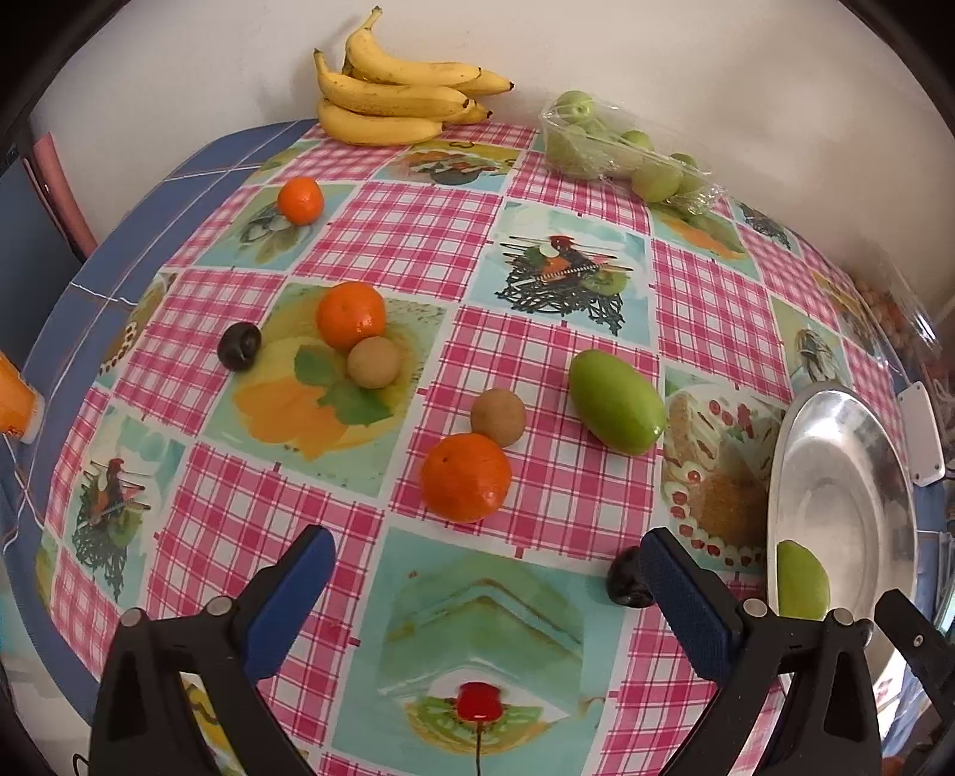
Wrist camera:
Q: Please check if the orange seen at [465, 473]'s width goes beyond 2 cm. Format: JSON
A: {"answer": true}
